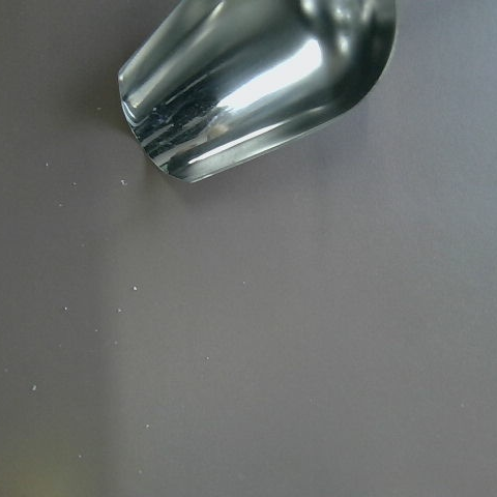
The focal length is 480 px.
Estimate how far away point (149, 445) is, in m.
0.299
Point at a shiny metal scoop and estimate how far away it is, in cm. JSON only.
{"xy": [235, 78], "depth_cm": 24.9}
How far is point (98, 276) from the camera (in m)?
0.284
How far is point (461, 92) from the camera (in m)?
0.278
